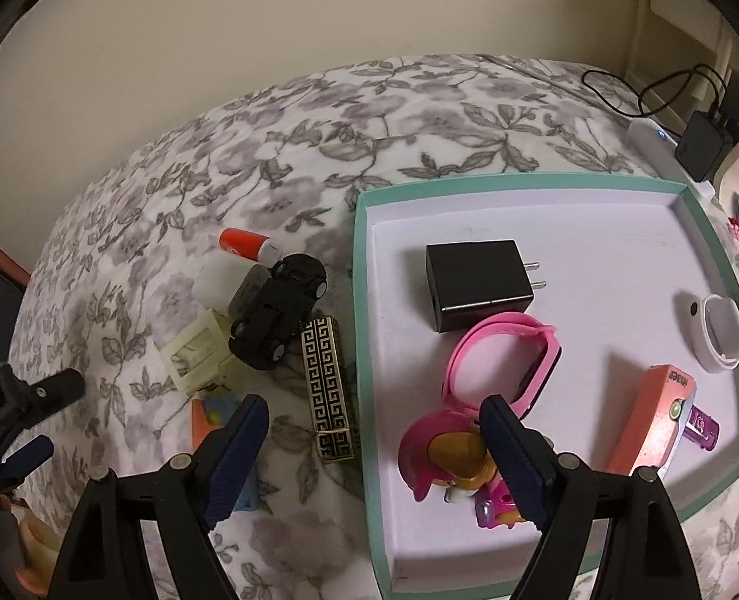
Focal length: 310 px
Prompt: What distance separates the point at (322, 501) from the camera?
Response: The point at (322, 501) lies at roughly 0.142 meters from the camera.

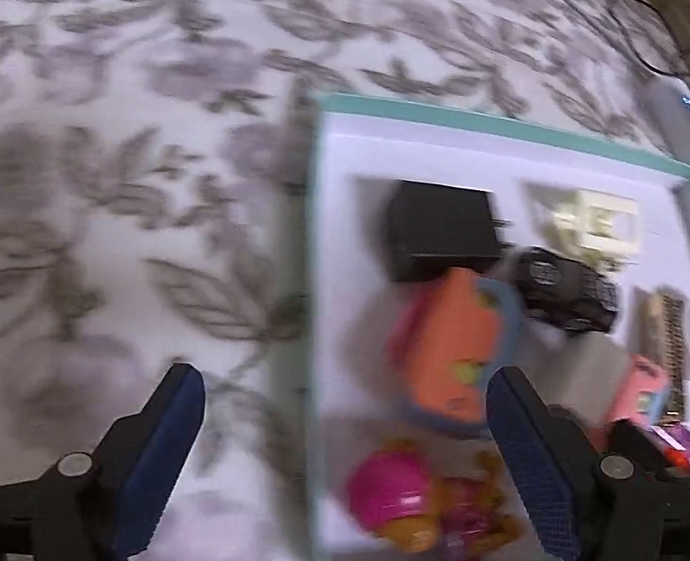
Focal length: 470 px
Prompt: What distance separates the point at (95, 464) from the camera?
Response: The point at (95, 464) lies at roughly 0.073 meters from the camera.

